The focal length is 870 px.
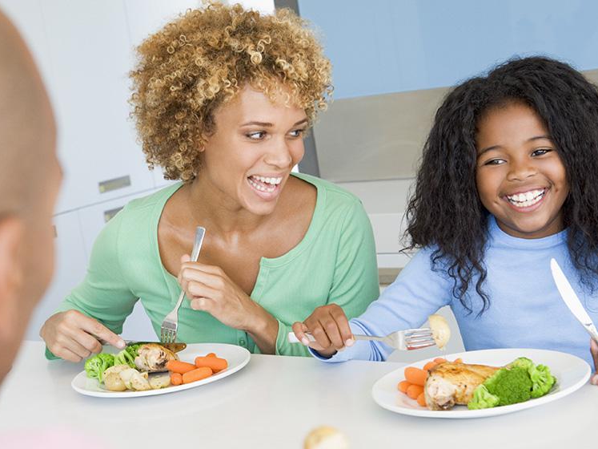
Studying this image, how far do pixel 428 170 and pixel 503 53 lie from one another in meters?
1.26

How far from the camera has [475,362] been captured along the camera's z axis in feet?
4.16

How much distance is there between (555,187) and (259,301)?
23.3 inches

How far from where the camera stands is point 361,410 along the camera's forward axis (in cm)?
114

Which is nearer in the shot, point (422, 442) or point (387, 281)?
point (422, 442)

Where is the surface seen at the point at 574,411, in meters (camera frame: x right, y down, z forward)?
(0.33, 0.22, 1.04)

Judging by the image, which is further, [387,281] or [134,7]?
[134,7]

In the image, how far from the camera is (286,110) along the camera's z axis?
1604 millimetres

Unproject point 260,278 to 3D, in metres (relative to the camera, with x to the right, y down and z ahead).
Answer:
(-0.08, 0.11, 1.70)

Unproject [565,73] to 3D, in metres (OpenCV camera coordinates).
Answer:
(0.49, -0.27, 1.59)

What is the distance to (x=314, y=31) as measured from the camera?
1.83m

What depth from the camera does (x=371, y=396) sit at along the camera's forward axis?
1189 mm

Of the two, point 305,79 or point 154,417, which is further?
point 305,79

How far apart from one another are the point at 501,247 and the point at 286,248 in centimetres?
42

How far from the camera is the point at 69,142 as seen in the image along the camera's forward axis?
129 inches

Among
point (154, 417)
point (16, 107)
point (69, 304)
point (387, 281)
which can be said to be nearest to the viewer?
point (16, 107)

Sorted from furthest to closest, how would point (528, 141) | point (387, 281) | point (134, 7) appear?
point (134, 7)
point (387, 281)
point (528, 141)

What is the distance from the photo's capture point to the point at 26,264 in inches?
10.7

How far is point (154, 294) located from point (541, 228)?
0.77m

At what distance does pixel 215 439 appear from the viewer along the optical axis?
1101 millimetres

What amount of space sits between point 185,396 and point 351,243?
568mm

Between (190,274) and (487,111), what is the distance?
61cm

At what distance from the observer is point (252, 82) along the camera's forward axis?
1.61 metres
